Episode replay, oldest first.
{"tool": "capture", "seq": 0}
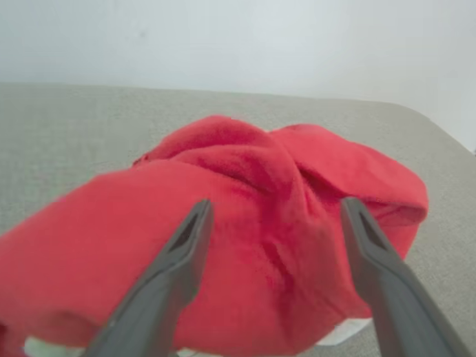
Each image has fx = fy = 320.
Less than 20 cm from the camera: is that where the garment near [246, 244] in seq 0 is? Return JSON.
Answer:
{"result": true}
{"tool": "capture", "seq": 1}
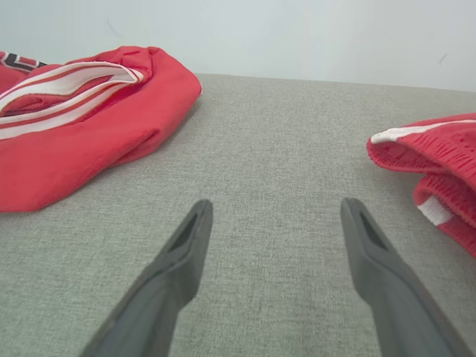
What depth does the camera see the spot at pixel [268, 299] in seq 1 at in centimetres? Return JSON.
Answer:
{"result_cm": 16.3}
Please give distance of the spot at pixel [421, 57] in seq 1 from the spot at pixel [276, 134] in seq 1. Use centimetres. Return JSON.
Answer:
{"result_cm": 42.3}
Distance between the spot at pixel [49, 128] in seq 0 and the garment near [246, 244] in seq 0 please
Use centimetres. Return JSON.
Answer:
{"result_cm": 20.6}
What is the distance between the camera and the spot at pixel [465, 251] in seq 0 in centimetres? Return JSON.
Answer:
{"result_cm": 28.3}
